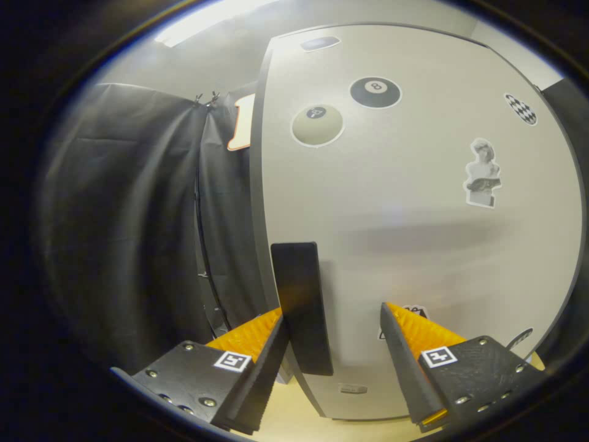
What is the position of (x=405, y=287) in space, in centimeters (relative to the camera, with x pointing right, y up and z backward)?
(8.1, -5.8, -12.7)

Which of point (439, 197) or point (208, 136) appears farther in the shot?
point (208, 136)

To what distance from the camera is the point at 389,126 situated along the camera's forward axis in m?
0.13

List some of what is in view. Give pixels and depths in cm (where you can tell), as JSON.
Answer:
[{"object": "pale grey cabinet door", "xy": [419, 215], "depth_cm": 12.4}, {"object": "thin cable", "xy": [202, 246]}, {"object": "black cloth wall", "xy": [137, 232]}]

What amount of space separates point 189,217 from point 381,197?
74.7 cm

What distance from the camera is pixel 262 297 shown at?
62.0 cm

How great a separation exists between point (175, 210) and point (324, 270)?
0.72m

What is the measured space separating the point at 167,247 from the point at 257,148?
660 millimetres

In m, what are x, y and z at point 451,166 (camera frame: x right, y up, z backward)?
(0.117, 0.052, -0.114)

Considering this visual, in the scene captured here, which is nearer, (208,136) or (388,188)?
(388,188)

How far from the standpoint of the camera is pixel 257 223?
0.534ft

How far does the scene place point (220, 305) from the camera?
2.256 ft

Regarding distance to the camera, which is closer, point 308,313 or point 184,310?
point 308,313

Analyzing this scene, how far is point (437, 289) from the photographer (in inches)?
4.66

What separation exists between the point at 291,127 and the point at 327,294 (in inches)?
6.28

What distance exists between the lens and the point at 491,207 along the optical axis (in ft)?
0.34

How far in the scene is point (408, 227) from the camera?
0.415ft

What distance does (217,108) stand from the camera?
29.46 inches
